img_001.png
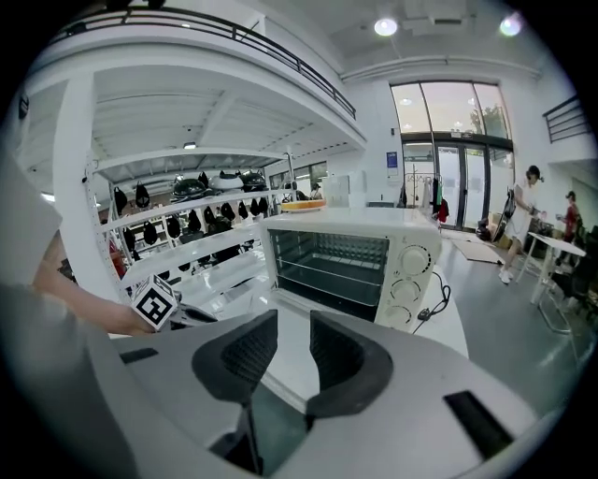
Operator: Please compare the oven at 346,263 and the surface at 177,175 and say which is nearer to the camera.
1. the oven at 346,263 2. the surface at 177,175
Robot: 1
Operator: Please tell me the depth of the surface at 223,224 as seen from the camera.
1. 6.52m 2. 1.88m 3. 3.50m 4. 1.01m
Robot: 2
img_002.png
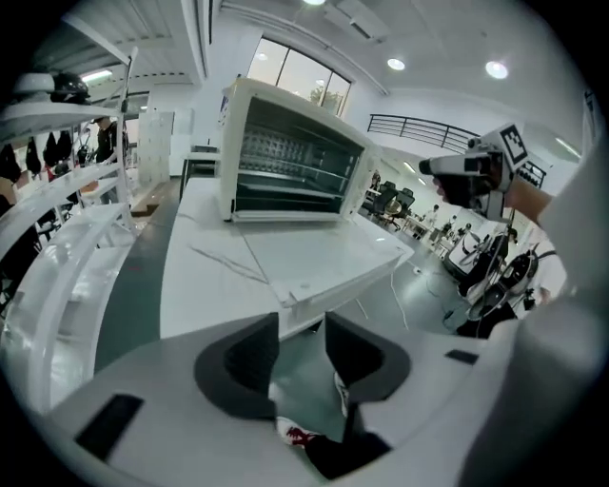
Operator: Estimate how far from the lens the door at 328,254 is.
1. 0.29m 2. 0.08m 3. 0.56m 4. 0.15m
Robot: 1
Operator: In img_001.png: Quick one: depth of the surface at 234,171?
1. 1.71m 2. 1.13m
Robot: 1
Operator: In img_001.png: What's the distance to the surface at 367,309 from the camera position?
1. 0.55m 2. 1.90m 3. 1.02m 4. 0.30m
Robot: 4
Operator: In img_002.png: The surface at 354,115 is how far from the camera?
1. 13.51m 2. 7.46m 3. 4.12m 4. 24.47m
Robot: 3
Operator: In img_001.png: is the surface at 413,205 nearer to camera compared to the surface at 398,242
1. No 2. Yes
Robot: 1
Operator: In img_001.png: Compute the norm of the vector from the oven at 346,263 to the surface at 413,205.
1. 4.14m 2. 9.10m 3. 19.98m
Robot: 1
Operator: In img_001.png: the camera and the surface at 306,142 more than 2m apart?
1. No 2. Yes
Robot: 2
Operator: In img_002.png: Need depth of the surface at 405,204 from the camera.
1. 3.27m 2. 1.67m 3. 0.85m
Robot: 1
